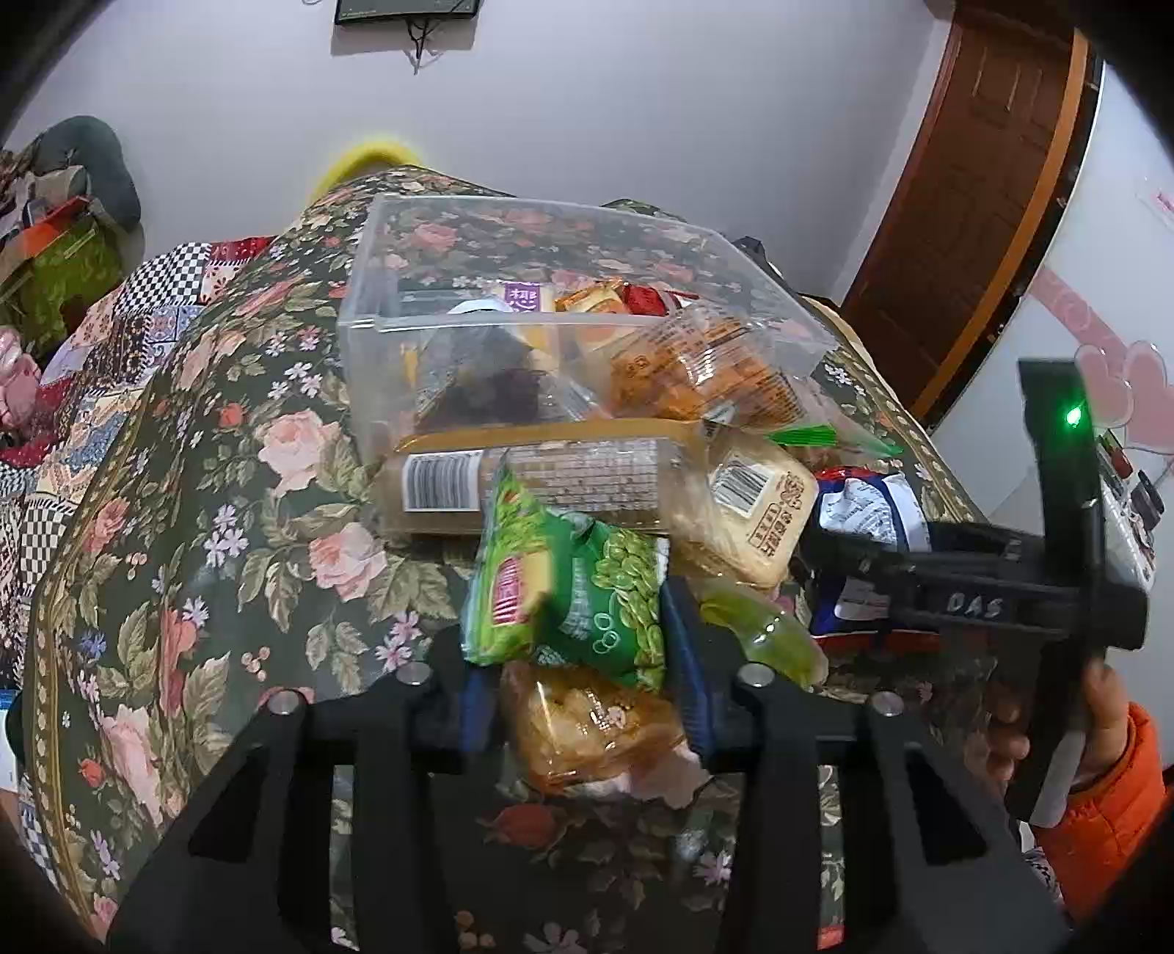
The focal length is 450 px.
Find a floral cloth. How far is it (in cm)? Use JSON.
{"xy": [221, 568], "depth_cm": 13.7}
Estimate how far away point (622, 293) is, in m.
0.272
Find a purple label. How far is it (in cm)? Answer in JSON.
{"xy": [523, 296], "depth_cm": 25.4}
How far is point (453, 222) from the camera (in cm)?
24.9
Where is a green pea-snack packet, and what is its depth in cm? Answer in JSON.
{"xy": [564, 588], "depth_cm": 9.4}
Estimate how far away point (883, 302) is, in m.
1.671
